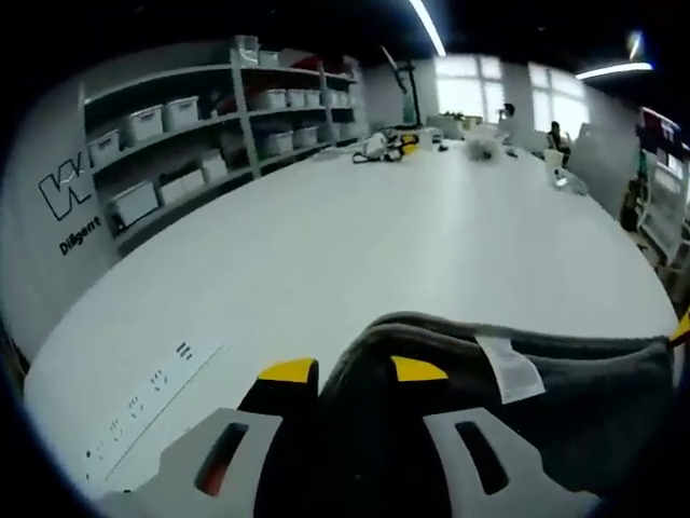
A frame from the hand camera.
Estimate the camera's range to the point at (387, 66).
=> Approximately 385.4 cm.
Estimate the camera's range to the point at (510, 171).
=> Approximately 51.8 cm.
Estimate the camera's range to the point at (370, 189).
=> Approximately 45.8 cm.
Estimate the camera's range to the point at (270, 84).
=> Approximately 234.2 cm.
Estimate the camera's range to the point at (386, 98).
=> Approximately 429.5 cm.
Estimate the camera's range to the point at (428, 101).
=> Approximately 427.8 cm.
